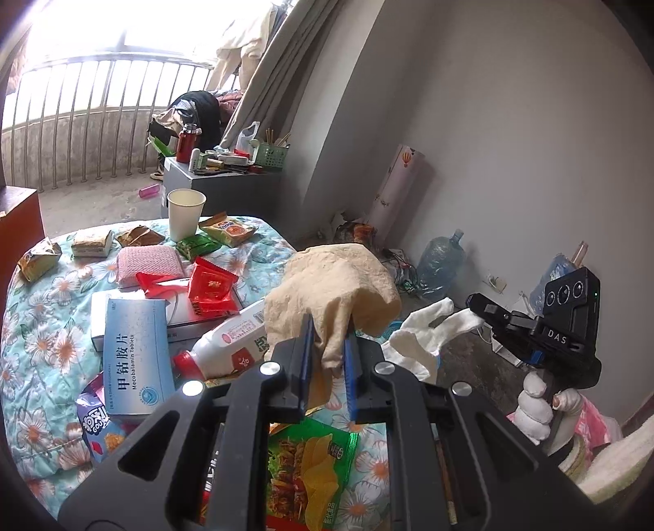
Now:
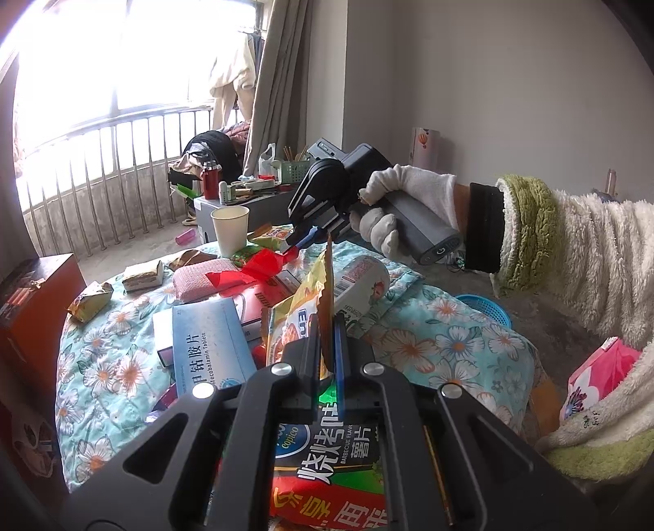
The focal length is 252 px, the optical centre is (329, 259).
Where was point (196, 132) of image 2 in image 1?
[190, 88]
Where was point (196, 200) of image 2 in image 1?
[168, 160]
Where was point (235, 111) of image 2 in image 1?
[234, 77]
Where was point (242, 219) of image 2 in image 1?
[196, 208]
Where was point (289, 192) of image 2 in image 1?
[258, 174]
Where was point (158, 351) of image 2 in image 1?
[92, 337]
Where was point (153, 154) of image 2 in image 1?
[141, 98]
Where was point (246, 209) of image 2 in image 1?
[203, 198]
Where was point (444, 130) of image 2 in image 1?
[431, 155]
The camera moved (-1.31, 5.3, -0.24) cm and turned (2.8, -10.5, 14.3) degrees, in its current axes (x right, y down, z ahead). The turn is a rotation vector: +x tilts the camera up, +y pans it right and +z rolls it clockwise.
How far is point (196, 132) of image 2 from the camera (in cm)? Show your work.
In image 1: (190, 88)
Lens distortion: too large to triangulate
Estimated depth ~ 185.7 cm
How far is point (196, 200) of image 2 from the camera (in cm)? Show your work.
In image 1: (168, 160)
Lens distortion: too large to triangulate
Estimated depth ~ 116.0 cm
